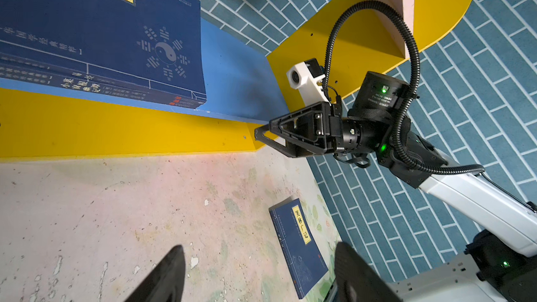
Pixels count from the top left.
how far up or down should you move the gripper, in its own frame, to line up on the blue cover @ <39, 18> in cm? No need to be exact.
9 cm up
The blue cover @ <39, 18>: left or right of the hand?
Left
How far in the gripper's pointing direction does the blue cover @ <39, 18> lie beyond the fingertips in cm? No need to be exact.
11 cm
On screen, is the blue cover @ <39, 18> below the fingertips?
No
